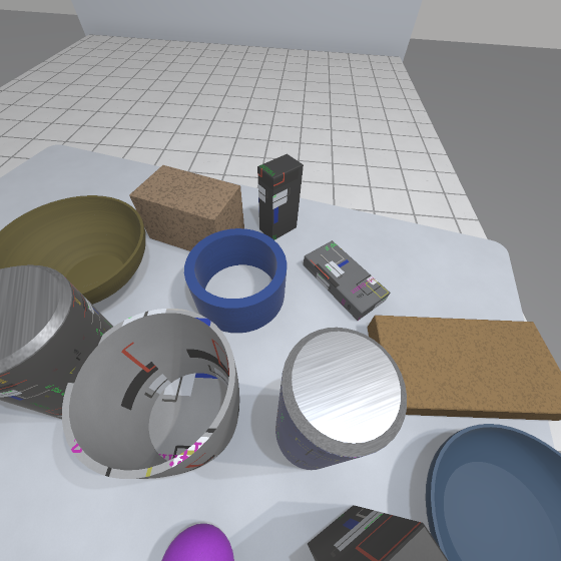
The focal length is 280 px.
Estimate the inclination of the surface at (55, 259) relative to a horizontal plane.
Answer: 43 deg
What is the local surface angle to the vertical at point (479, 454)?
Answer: 57 deg
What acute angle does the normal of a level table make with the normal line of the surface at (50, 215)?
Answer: 74 deg
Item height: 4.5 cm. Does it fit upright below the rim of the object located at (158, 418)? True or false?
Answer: True
